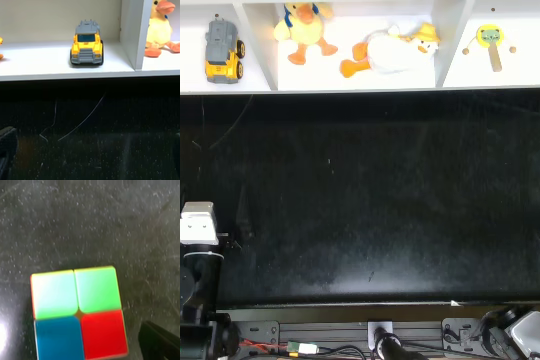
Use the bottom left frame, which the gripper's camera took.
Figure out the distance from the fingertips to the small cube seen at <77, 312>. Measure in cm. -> About 1.5 cm from the small cube seen at <77, 312>.
